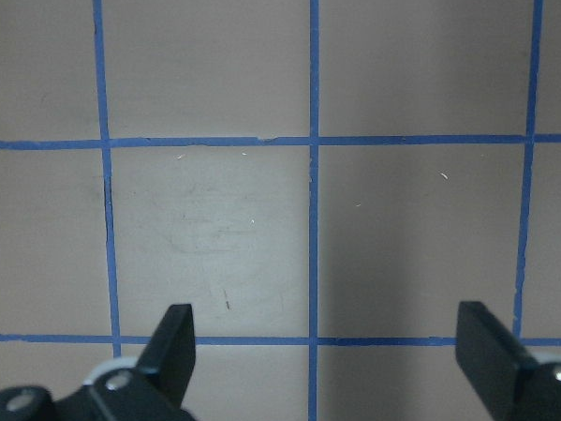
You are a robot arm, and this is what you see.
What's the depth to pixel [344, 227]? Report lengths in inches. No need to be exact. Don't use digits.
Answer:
nineteen inches
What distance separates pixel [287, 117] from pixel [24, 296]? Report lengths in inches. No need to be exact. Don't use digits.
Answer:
fifteen inches
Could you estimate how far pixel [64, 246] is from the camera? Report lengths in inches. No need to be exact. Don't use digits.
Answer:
twenty inches
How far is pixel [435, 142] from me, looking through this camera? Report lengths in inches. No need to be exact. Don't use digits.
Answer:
nineteen inches
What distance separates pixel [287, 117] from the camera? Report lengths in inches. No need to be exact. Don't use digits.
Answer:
nineteen inches
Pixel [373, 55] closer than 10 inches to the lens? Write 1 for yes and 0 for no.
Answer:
0
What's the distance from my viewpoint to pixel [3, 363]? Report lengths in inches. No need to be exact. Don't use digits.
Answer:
twenty-one inches
